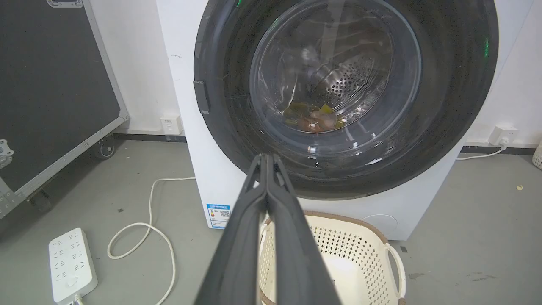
[request] Point <316, 80> closer than 29 inches to the lens? (yes/no)
[reply] yes
[request] From where this photo was taken, how far away is the black wheeled case at <51, 84>? Use inches.
[reply] 27.5
[request] Can you tell how far the door at <338, 84> is from the camera? Use inches.
[reply] 16.5
[request] Point <479, 269> vs point <135, 216>: is the first one farther from the camera? (yes/no)
[reply] no
[request] What is the depth value of point <362, 130>? Use inches.
[reply] 17.5
[request] Which of point <363, 275> and point <132, 83> is the camera farther from?
[reply] point <132, 83>
[request] What distance is point <477, 112> from the camera at? Use inches.
[reply] 12.8
